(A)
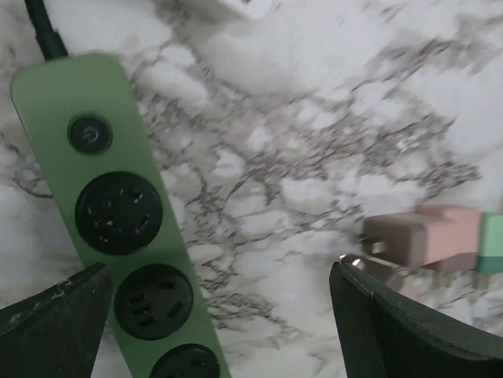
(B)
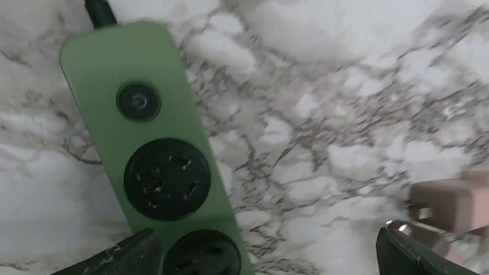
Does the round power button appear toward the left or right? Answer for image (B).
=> left
